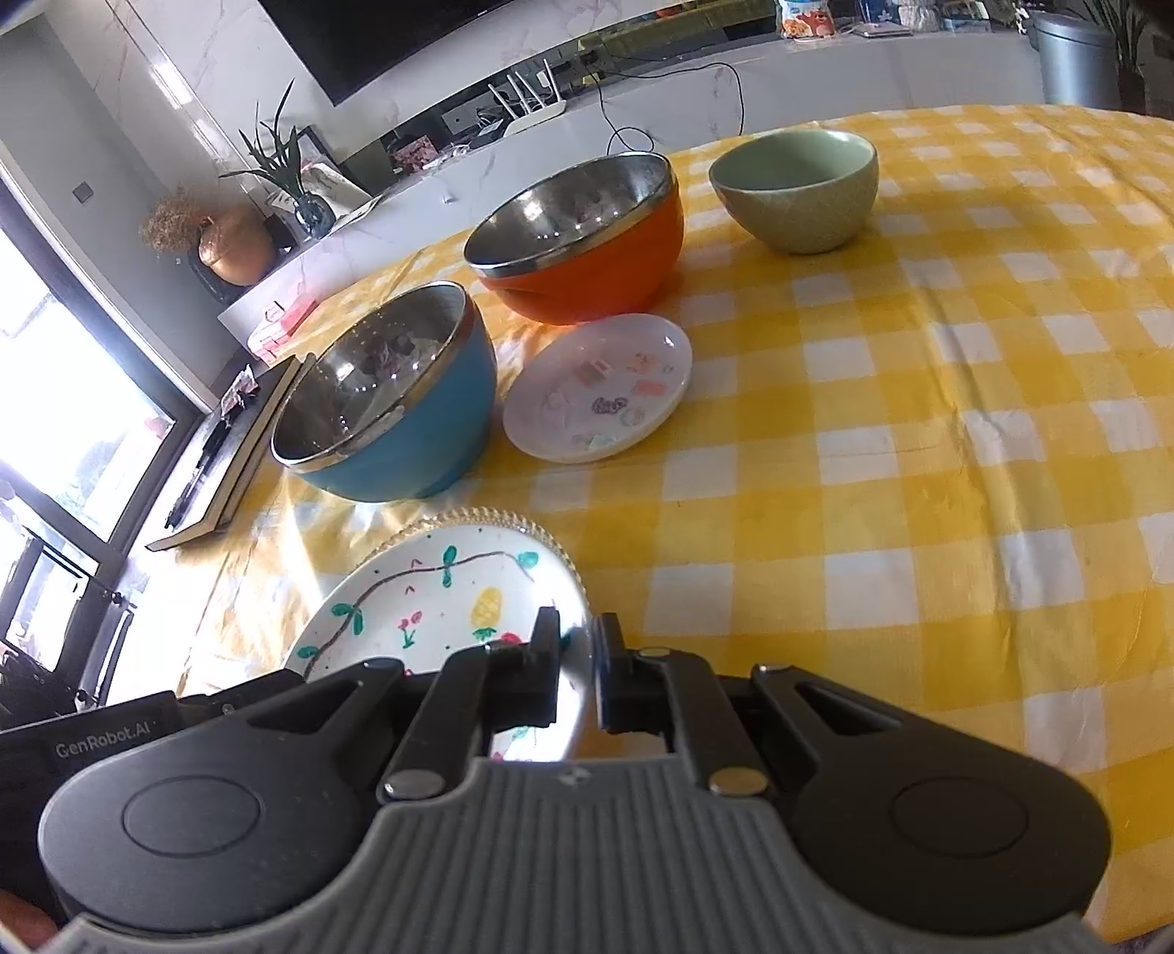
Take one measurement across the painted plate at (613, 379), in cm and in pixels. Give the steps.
Real size ≈ 9.1 cm
Opposite edges: (511, 440), (687, 338)
Size in pixels = √((687 − 511)² + (440 − 338)²) = 203 px
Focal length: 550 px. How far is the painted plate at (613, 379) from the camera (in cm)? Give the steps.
Depth = focal length × real size ÷ size in pixels = 550 × 9.1 ÷ 203 = 24.7 cm
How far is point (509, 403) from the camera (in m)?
0.26
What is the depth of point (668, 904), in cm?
3.8
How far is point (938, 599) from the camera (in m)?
0.14
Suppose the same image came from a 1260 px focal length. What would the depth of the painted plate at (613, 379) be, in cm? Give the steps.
Depth = focal length × real size ÷ size in pixels = 1260 × 9.1 ÷ 203 = 56.5 cm
